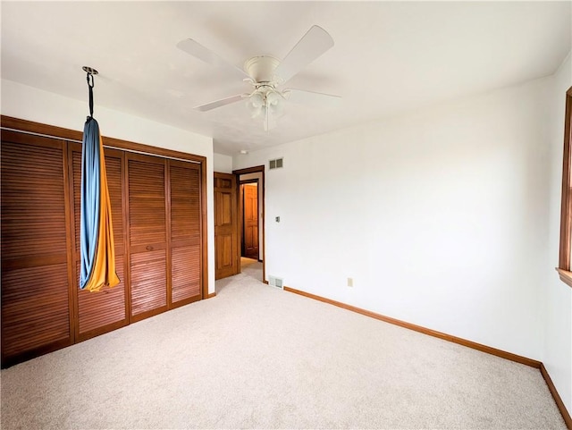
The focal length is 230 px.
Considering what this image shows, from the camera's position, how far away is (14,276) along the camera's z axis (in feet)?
6.43

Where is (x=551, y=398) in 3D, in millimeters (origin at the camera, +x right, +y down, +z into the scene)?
(1879, 1295, 1658)

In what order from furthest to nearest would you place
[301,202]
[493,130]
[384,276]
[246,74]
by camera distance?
1. [301,202]
2. [384,276]
3. [493,130]
4. [246,74]

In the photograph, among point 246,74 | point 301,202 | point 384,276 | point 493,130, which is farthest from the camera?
point 301,202

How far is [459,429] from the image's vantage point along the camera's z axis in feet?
4.68

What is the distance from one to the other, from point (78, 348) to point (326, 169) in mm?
3351

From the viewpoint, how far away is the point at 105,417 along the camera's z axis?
1.51 metres

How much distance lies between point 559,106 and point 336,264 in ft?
8.17

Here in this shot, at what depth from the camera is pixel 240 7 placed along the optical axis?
1.21 m

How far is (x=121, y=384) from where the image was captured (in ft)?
5.83

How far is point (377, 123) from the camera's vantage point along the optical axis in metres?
2.81

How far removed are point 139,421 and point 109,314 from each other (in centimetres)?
142

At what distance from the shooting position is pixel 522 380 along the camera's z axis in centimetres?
182

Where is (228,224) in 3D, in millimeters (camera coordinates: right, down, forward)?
(-1104, 188, 4496)

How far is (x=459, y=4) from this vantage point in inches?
47.6

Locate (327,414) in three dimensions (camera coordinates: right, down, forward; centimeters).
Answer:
(27, 131, 154)

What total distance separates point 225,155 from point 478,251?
4.08m

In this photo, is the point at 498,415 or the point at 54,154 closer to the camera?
the point at 498,415

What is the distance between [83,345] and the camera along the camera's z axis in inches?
89.2

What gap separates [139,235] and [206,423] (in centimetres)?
205

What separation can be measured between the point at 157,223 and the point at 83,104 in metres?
1.39

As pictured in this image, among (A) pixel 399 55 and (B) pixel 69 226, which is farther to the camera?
(B) pixel 69 226

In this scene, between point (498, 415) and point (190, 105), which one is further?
point (190, 105)
